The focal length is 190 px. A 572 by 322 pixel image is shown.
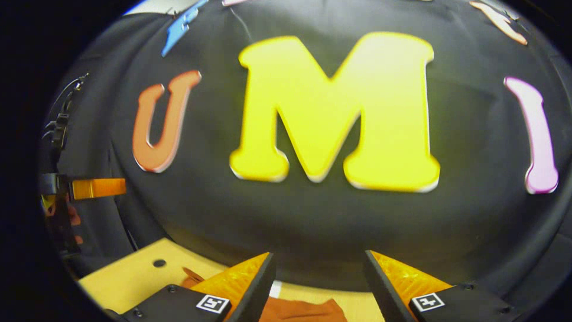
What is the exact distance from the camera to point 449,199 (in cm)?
21.8

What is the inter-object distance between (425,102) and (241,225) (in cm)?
43.0

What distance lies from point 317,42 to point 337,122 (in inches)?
7.78

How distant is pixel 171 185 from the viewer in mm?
435

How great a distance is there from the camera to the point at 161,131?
44.2 centimetres

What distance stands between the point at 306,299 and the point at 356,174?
1.268ft

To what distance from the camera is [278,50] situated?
1.066 ft

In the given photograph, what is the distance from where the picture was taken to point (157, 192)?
0.459 meters

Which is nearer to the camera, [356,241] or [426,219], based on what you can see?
[426,219]

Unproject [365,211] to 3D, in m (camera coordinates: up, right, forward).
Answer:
(-0.090, 0.125, 0.272)

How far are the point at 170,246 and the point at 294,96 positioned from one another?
72.8cm

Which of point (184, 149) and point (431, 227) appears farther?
point (184, 149)

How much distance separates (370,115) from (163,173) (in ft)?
1.676

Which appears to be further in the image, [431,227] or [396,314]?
[431,227]

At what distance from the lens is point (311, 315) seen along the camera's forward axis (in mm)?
294

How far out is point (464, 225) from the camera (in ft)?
0.694

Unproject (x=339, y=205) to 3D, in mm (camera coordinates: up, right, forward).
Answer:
(-80, 84, 286)

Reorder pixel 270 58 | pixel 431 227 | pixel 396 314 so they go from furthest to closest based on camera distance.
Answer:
pixel 270 58
pixel 431 227
pixel 396 314

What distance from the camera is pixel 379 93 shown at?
0.252 meters

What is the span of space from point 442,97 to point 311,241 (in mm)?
375

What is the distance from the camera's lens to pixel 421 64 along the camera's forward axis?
0.727 ft

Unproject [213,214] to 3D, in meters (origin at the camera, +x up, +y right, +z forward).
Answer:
(-0.132, -0.169, 0.396)

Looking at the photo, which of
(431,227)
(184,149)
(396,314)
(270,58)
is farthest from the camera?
(184,149)
